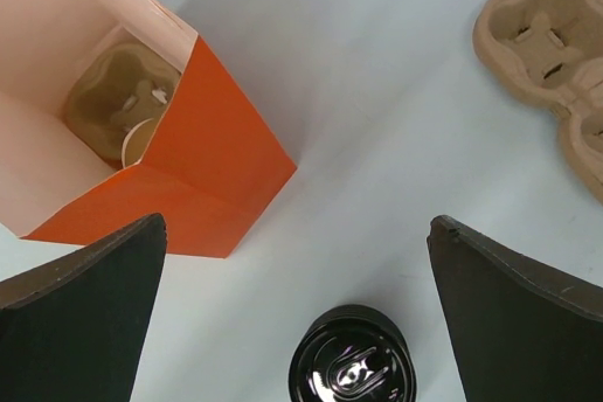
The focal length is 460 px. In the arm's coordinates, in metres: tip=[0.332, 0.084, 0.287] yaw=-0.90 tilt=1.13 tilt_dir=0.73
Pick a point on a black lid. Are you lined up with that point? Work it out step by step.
Black lid: at (353, 382)
Spot straight below the gripper: (337, 262)
Gap right in the image ≈ 0.014 m
Gap up in the image ≈ -0.089 m
Image right, in the arm's axes = (cos(yaw), sin(yaw)) = (cos(-0.90), sin(-0.90)) = (0.622, -0.783)
Image up, in the arm's axes = (-sin(yaw), cos(yaw)) = (0.783, 0.622)
Move = gap right * image right + gap up * image up = 0.014 * (0.622, -0.783) + (-0.089) * (0.783, 0.622) = (-0.061, -0.066) m
Goal = tip + move = (0.332, 0.084) + (-0.061, -0.066) = (0.271, 0.018) m
Length of the move = sqrt((-0.061)^2 + (-0.066)^2) = 0.090 m
Lined up (within 0.02 m)? 0.090 >= 0.02, so no
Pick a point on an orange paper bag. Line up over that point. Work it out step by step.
Orange paper bag: at (9, 41)
Spot straight below the gripper: (337, 262)
Gap right in the image ≈ -0.247 m
Gap up in the image ≈ 0.167 m
Image right, in the arm's axes = (cos(yaw), sin(yaw)) = (cos(-0.90), sin(-0.90)) = (0.622, -0.783)
Image up, in the arm's axes = (-sin(yaw), cos(yaw)) = (0.783, 0.622)
Move = gap right * image right + gap up * image up = -0.247 * (0.622, -0.783) + 0.167 * (0.783, 0.622) = (-0.023, 0.297) m
Goal = tip + move = (0.332, 0.084) + (-0.023, 0.297) = (0.309, 0.381) m
Length of the move = sqrt((-0.023)^2 + 0.297^2) = 0.298 m
Lined up to begin with (within 0.02 m)? 0.298 >= 0.02, so no
